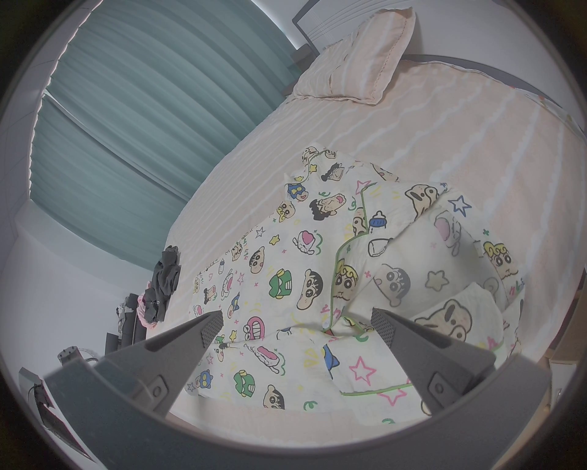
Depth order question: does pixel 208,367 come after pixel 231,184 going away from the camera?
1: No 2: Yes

1

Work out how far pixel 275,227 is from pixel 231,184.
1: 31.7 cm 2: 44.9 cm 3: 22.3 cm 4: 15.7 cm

2

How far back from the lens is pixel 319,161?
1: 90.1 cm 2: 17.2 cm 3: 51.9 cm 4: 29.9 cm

4

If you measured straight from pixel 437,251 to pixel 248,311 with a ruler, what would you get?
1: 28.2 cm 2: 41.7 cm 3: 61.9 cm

1

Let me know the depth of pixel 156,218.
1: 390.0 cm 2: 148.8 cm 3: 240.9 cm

2

